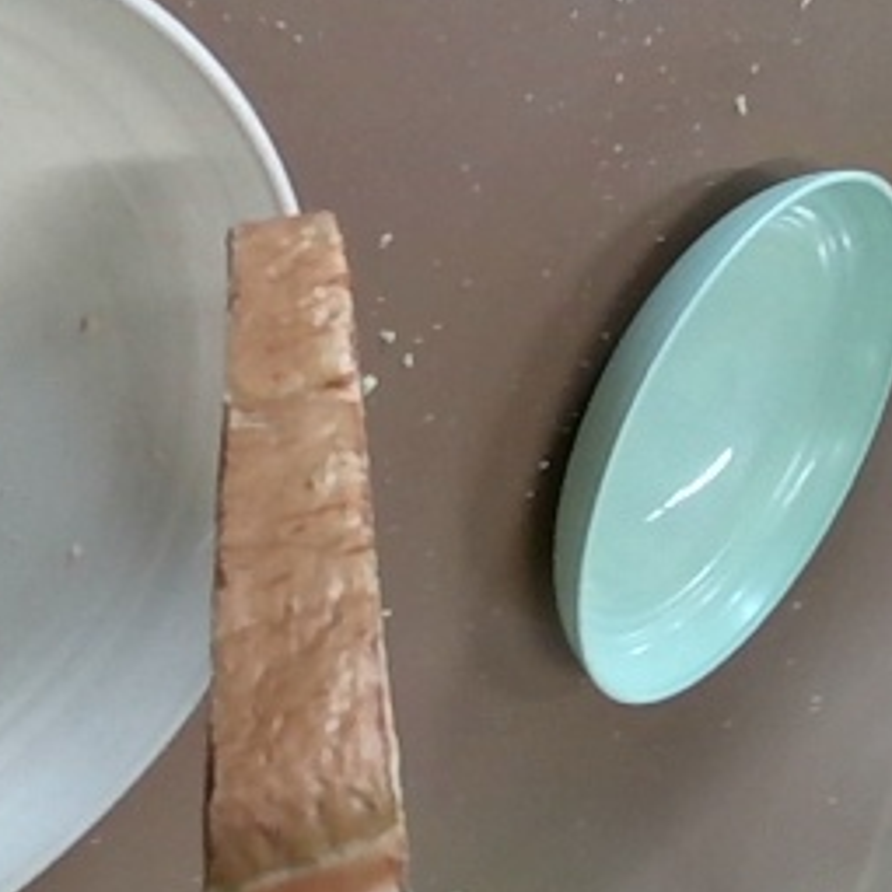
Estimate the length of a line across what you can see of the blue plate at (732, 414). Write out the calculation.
True span ≈ 19.7 cm
Edges: (599, 686), (855, 173)
Apparent span = sqrt((855 - 599)^2 + (686 - 173)^2) = 573 px
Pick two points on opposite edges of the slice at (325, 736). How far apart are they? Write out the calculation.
True span ≈ 1.8 cm
Edges: (211, 736), (393, 736)
Apparent span = 393 - 211 = 182 px
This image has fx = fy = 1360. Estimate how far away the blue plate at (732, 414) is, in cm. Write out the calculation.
Depth = focal length * true span / apparent span = 1360 * 19.7 / 573 = 46.8 cm
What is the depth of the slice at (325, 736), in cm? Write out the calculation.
Depth = focal length * true span / apparent span = 1360 * 1.8 / 182 = 13.5 cm
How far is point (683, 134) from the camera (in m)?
0.412
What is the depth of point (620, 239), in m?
0.409
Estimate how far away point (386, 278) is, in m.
0.337
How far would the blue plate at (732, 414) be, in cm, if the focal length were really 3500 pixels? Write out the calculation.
Depth = focal length * true span / apparent span = 3500 * 19.7 / 573 = 120.3 cm
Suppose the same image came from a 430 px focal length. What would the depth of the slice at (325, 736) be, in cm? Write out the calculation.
Depth = focal length * true span / apparent span = 430 * 1.8 / 182 = 4.3 cm
